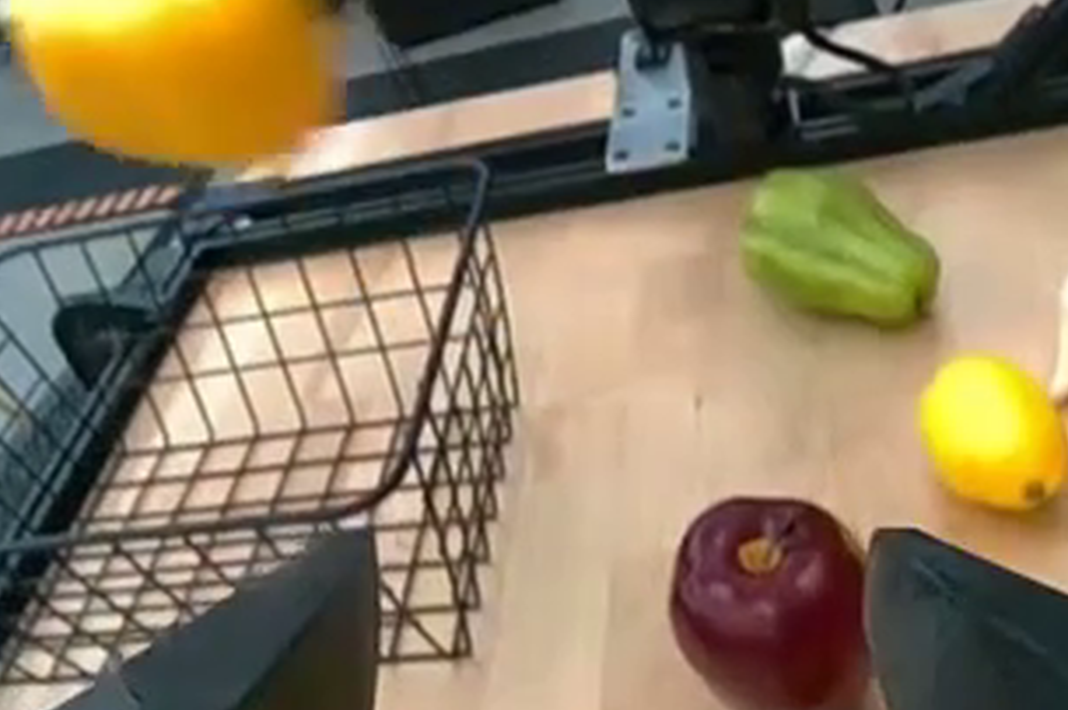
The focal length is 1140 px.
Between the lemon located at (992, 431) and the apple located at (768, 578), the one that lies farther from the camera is the lemon.
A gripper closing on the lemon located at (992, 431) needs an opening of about 5 centimetres.
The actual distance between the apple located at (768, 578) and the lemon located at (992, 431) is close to 13 centimetres.
